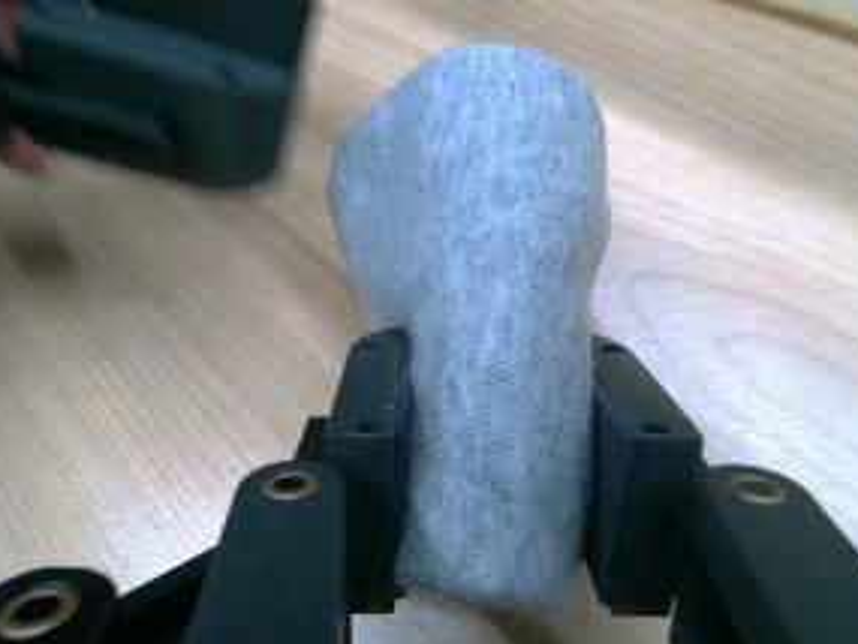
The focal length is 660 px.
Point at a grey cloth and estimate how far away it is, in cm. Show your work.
Pixel: (468, 188)
Edges: (469, 46), (469, 597)
Size in pixels = 597 - 46 = 551 px
Actual size ~ 6.6 cm
Depth = focal length * actual size / size in pixels = 660 * 6.6 / 551 = 7.9 cm
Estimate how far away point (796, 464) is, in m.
0.107
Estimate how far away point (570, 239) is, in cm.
8.0
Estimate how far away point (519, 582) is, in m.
0.075
